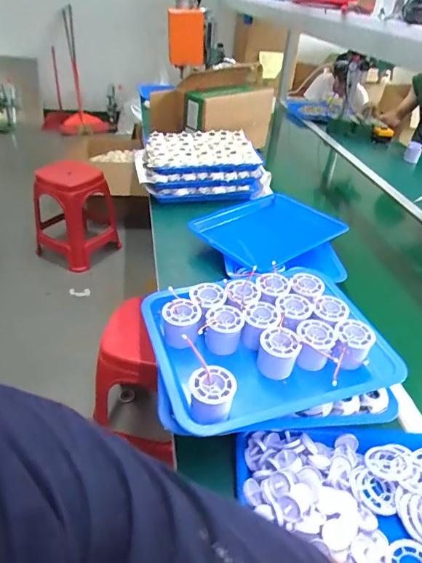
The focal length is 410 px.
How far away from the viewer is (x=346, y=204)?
84.74 inches

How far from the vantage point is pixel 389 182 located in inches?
76.60

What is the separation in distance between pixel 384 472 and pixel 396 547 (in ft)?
0.28

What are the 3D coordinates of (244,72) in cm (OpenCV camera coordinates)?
(12.4, -78.1, 152.0)

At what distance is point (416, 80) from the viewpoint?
2.06 meters

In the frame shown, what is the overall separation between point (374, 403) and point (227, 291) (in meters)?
0.27

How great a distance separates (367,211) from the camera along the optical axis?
2.10m

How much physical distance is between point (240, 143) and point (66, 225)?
1181mm

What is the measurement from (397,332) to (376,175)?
80.6 cm

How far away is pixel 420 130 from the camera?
7.156 ft

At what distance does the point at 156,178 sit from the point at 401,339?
5.235 ft

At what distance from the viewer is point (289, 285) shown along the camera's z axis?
2.188ft

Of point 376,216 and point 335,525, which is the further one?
point 376,216

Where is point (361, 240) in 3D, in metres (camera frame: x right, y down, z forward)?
(0.804, -0.220, 2.179)

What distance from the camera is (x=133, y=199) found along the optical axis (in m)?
2.31

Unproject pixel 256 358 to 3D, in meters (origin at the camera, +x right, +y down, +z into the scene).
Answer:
(0.067, 0.114, 0.604)

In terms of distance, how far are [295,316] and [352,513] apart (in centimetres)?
26.2

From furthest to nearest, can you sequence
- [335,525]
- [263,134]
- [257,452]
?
1. [263,134]
2. [257,452]
3. [335,525]

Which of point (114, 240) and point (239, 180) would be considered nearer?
point (239, 180)

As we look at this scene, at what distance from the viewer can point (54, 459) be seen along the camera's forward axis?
0.20m

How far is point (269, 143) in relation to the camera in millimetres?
2462

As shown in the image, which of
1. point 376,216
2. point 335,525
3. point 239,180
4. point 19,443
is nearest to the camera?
point 19,443

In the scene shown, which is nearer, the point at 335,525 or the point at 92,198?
the point at 335,525
